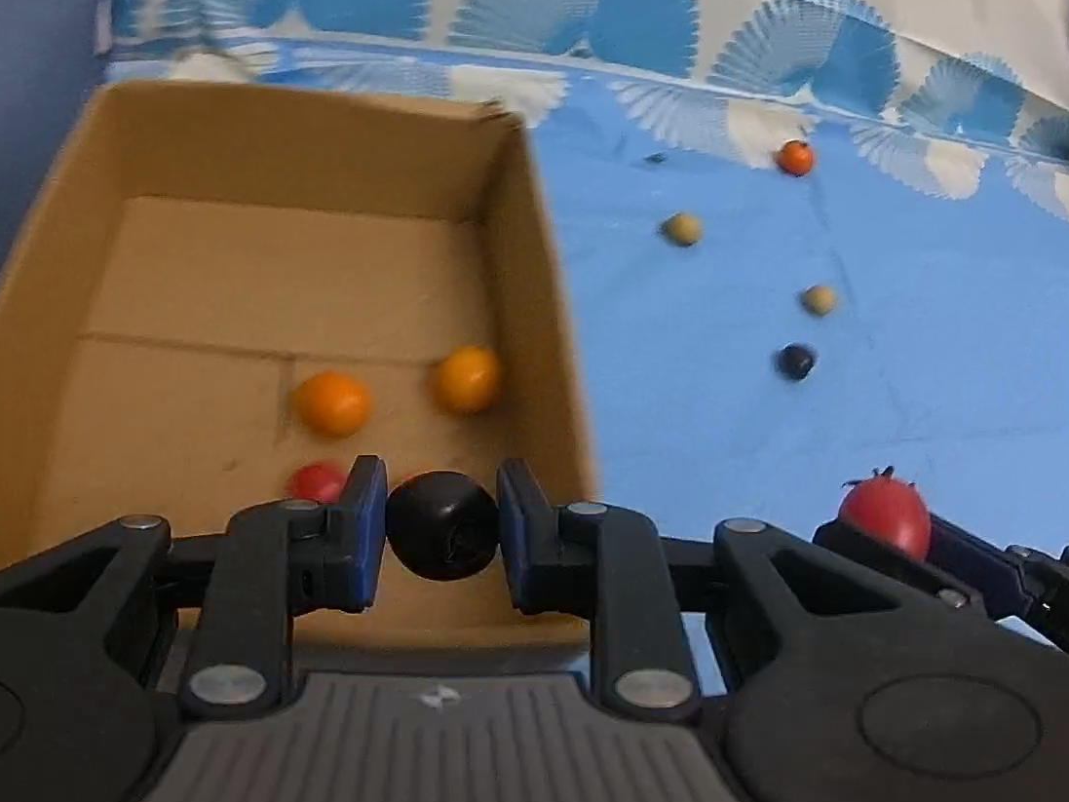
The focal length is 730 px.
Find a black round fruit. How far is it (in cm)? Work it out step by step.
Pixel: (442, 522)
Edges: (443, 471), (443, 582)
Size in pixels = 582 - 471 = 111 px
Actual size ≈ 2.1 cm
Depth = focal length × actual size / size in pixels = 730 × 2.1 / 111 = 13.8 cm
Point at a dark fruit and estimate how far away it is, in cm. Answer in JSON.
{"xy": [796, 362], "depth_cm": 50.4}
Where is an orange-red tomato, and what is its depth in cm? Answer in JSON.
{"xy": [793, 157], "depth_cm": 66.8}
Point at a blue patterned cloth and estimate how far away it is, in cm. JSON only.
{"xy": [903, 428], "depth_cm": 48.7}
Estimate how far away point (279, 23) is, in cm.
66.9
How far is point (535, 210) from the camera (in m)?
0.417
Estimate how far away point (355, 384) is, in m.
0.395
